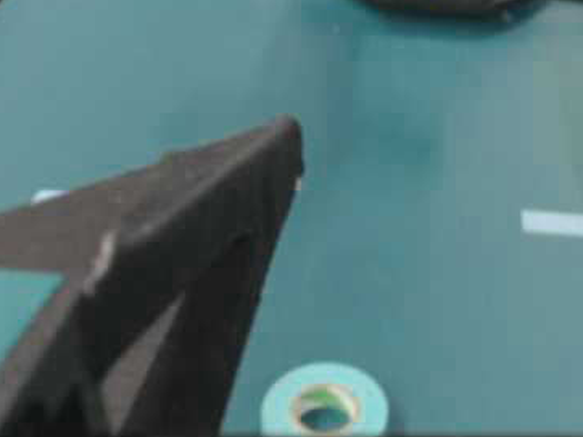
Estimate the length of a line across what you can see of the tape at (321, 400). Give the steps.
Real size ≈ 5.2 cm
Edge pixels: (263, 400), (385, 400)
Size in the image = 385 − 263 = 122 px
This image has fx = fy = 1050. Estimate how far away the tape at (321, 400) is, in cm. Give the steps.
Distance = focal length × real size / size in the image = 1050 × 5.2 / 122 = 44.8 cm
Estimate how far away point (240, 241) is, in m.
0.132
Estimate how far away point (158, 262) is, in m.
0.101
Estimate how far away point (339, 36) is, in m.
0.748
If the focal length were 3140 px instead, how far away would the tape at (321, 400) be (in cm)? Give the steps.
Distance = focal length × real size / size in the image = 3140 × 5.2 / 122 = 133.8 cm
